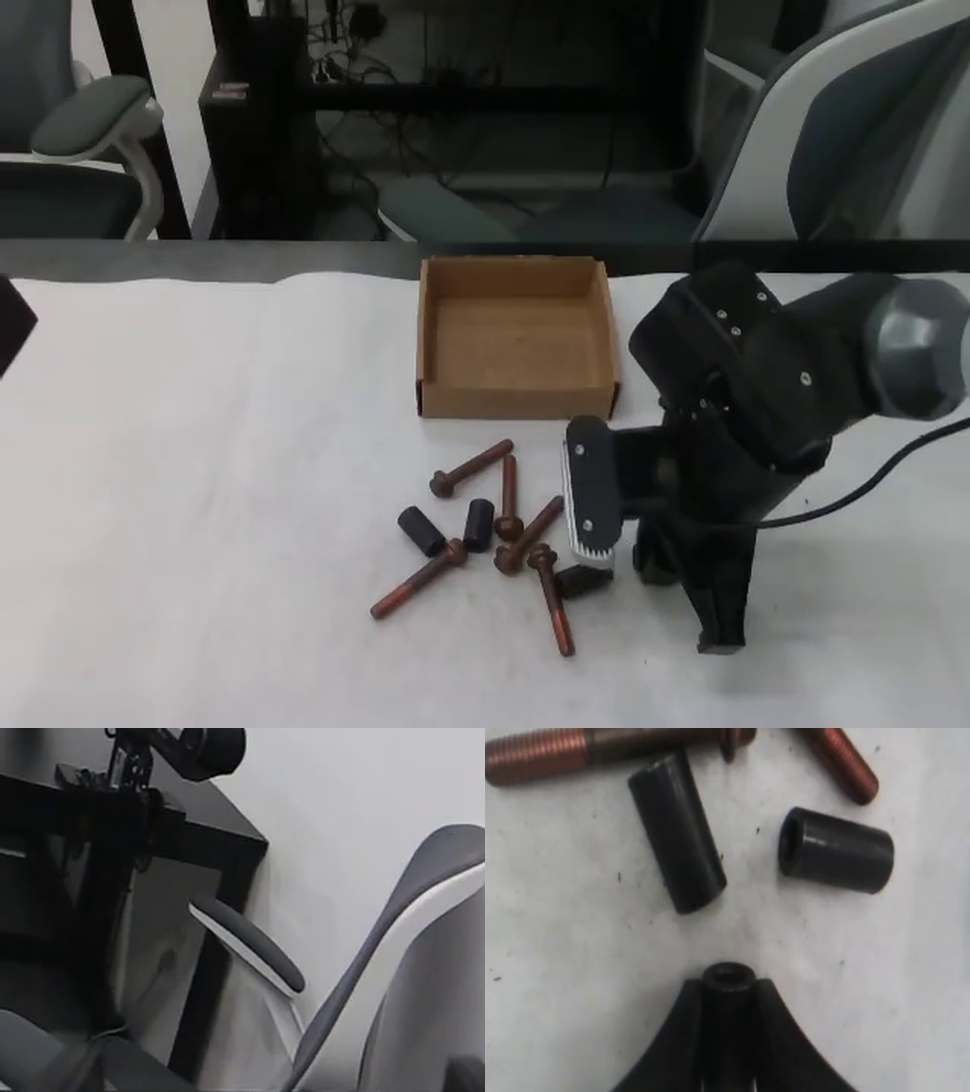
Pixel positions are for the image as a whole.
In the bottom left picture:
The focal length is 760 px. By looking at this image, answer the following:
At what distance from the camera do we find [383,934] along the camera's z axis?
25.47 inches

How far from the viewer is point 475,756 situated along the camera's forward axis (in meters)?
0.808

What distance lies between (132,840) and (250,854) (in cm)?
18.7

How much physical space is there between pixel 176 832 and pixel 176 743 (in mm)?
141

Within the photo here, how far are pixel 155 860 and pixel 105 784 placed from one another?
30.1 centimetres

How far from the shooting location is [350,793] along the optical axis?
0.979m

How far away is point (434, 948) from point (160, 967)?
577mm

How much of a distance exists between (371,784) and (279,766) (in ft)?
0.724

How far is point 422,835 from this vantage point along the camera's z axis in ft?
2.824

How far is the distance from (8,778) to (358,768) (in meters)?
0.433

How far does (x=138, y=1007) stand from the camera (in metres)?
1.348

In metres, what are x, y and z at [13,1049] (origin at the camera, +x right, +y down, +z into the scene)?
(-0.170, 0.103, 0.581)

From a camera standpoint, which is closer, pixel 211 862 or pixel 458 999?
pixel 458 999

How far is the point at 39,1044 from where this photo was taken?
596mm

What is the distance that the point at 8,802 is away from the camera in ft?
3.119

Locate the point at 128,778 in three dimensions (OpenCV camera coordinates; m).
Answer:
(-0.157, -0.183, 1.061)

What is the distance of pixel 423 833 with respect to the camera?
86.1 cm

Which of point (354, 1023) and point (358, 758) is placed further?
point (358, 758)

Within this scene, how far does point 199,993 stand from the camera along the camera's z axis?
3.797ft

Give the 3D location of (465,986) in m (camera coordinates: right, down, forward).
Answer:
(0.235, 0.080, 0.804)
